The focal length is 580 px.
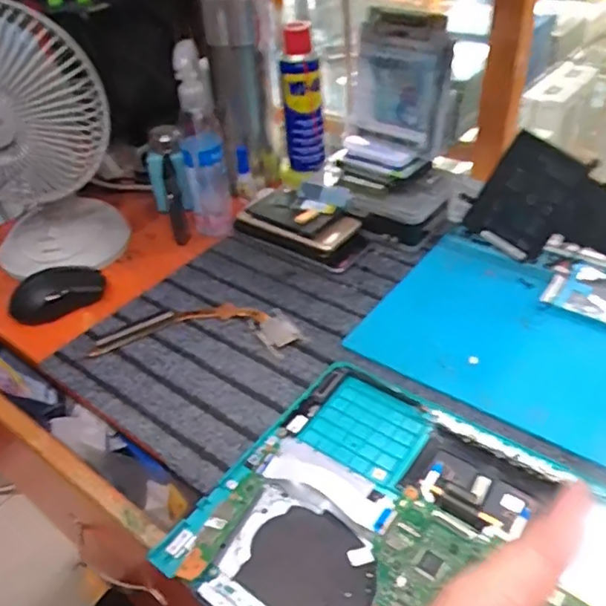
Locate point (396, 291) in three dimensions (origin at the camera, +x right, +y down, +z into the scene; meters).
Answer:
(0.099, -0.012, 0.606)

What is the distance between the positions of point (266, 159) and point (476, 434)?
496mm

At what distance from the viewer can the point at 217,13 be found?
26.66 inches

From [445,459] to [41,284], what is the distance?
0.461 m

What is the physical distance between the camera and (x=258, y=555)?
0.398m

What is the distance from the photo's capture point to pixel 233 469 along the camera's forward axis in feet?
1.469

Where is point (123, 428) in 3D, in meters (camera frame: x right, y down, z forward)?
(-0.157, 0.110, 0.507)

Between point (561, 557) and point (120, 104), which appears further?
point (120, 104)

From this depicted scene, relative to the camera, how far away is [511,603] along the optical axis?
207mm

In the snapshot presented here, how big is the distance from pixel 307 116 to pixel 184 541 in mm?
513

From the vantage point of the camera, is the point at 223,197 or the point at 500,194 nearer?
the point at 500,194

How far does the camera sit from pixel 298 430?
0.476 meters

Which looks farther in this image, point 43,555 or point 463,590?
point 43,555

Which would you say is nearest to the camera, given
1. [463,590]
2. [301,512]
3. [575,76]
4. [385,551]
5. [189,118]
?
[463,590]

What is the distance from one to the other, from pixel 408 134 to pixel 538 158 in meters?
0.145

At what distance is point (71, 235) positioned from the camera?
73.1 centimetres

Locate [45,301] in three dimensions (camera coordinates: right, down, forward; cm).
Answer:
(-27.7, -0.1, 62.2)

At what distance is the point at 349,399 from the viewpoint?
499 millimetres

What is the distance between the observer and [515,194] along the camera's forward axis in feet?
2.015

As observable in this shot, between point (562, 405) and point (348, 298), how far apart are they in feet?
0.757

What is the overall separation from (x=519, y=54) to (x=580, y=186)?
15.1 centimetres

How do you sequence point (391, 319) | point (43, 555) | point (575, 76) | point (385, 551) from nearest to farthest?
point (385, 551)
point (391, 319)
point (575, 76)
point (43, 555)

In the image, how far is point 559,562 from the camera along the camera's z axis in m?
0.216
